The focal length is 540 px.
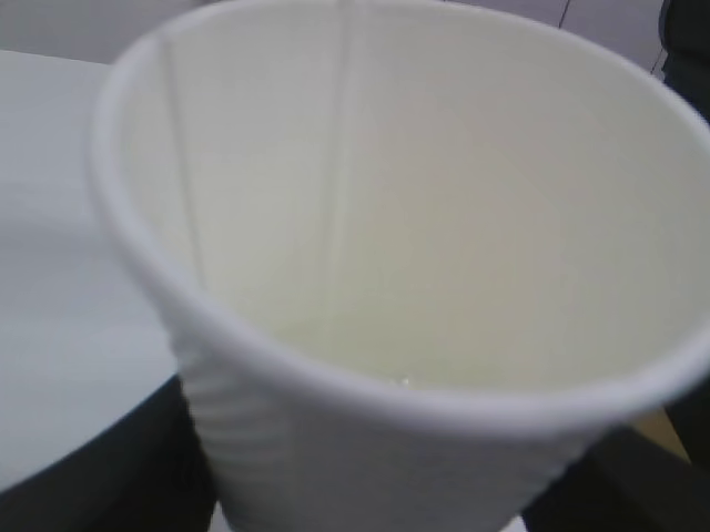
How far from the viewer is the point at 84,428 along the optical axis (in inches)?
8.10

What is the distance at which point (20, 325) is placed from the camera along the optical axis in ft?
0.79

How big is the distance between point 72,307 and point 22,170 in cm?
14.0

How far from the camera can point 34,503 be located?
0.06 metres

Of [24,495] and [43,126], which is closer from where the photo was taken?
[24,495]

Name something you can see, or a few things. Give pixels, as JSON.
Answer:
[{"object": "paper cup", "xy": [366, 276]}]

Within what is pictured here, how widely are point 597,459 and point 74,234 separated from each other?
299 mm

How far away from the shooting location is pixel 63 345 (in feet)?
0.78

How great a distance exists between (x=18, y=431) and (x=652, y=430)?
0.26m

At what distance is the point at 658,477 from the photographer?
0.221 feet

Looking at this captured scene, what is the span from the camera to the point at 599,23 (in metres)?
1.02

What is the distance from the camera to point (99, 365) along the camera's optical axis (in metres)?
0.23

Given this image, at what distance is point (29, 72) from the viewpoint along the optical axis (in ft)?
1.53

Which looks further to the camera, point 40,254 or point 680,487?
point 40,254

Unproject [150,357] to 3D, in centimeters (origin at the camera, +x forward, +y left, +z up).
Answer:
(24.1, 9.0, -4.8)

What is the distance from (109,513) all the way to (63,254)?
258 millimetres

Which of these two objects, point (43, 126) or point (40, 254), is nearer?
point (40, 254)

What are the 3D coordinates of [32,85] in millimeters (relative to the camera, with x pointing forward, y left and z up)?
(449, 263, 132)
